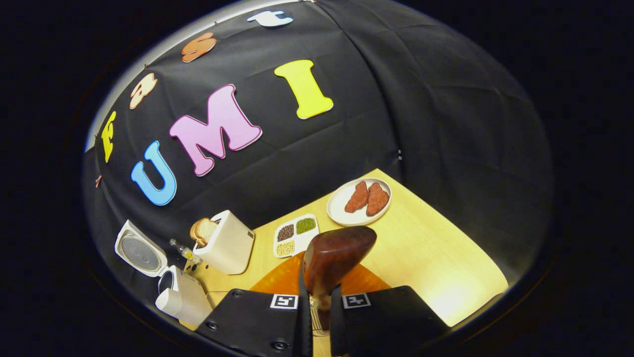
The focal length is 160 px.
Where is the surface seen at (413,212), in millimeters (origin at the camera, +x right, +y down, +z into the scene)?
(232, 84, 327)

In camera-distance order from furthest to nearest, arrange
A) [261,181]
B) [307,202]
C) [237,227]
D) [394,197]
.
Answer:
[307,202]
[261,181]
[237,227]
[394,197]

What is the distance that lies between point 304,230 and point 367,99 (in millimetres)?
663

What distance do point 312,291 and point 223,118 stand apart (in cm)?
65.5

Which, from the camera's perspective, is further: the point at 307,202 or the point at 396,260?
the point at 307,202

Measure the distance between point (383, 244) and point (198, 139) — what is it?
0.739 meters

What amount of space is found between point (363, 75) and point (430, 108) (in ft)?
1.142

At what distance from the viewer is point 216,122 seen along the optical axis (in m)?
0.483

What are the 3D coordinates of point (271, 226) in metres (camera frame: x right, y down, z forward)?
(-0.176, 0.192, 0.556)

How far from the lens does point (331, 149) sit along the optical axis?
64.9 centimetres

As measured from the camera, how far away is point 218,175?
1.835ft

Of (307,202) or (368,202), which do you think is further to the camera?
(307,202)

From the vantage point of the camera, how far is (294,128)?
0.579m

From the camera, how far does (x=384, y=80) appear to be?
53.4 cm

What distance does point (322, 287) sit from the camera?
0.071m

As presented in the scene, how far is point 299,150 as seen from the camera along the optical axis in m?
0.616

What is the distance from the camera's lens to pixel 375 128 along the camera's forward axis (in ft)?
2.190

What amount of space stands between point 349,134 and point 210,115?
59.1 cm

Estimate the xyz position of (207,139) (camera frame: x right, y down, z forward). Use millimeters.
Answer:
(-438, -194, 495)

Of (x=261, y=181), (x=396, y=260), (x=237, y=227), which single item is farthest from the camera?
(x=261, y=181)

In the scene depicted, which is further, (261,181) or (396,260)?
(261,181)

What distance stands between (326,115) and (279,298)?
65.4 centimetres

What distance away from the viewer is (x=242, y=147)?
0.551 metres
